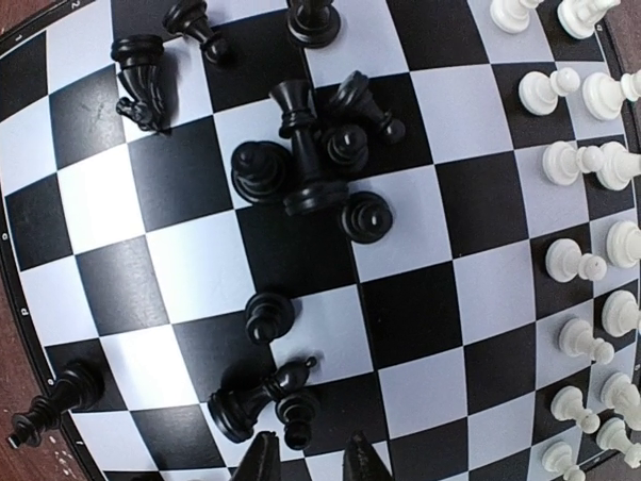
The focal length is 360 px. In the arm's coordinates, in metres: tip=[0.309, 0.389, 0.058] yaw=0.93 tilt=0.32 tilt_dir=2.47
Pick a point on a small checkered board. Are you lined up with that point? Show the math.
Small checkered board: pixel (135, 258)
Spot straight below the gripper: (311, 425)
Gap right in the image ~ -0.057 m
Gap up in the image ~ 0.052 m
Image right, in the arm's axes = (cos(yaw), sin(yaw)) = (cos(0.93), sin(0.93)) = (0.598, 0.802)
Image up, in the arm's axes = (-sin(yaw), cos(yaw)) = (-0.802, 0.598)
Move = gap right * image right + gap up * image up = -0.057 * (0.598, 0.802) + 0.052 * (-0.802, 0.598) = (-0.076, -0.015) m
Goal = tip + move = (0.309, 0.389) + (-0.076, -0.015) = (0.233, 0.374) m
Distance to move = sqrt((-0.076)**2 + (-0.015)**2) = 0.077 m
Lined up (within 0.02 m)? 0.077 >= 0.02, so no
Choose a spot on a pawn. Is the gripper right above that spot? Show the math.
Pawn: pixel (540, 90)
Spot straight below the gripper: (311, 425)
Gap right in the image ~ 0.081 m
Gap up in the image ~ 0.108 m
Image right, in the arm's axes = (cos(yaw), sin(yaw)) = (cos(0.93), sin(0.93)) = (0.598, 0.802)
Image up, in the arm's axes = (-sin(yaw), cos(yaw)) = (-0.802, 0.598)
Move = gap right * image right + gap up * image up = 0.081 * (0.598, 0.802) + 0.108 * (-0.802, 0.598) = (-0.038, 0.130) m
Goal = tip + move = (0.309, 0.389) + (-0.038, 0.130) = (0.271, 0.519) m
Distance to move = sqrt((-0.038)**2 + 0.130**2) = 0.135 m
Lined up (within 0.02 m)? 0.135 >= 0.02, so no
